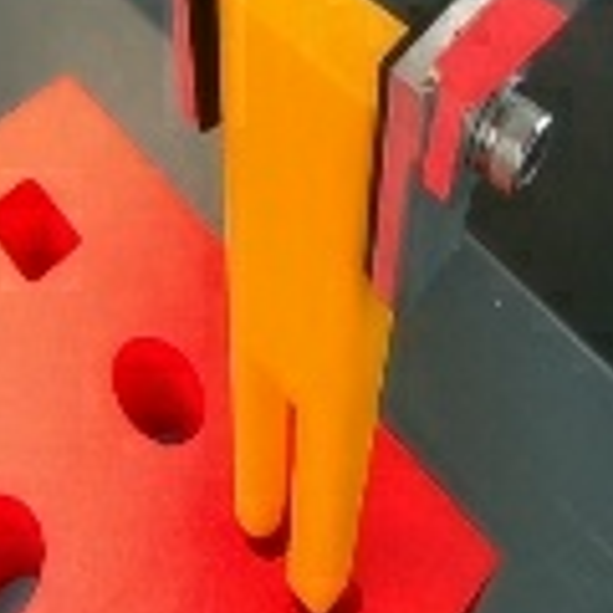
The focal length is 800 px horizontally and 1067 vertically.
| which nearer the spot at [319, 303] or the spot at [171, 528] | The spot at [319, 303] |
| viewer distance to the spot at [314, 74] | 0.129 m |
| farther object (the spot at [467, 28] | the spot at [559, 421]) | The spot at [559, 421] |
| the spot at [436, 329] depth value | 0.352 m |
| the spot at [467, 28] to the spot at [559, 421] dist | 0.246 m |
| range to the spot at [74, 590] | 0.237 m |
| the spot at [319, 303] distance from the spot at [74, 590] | 0.127 m |
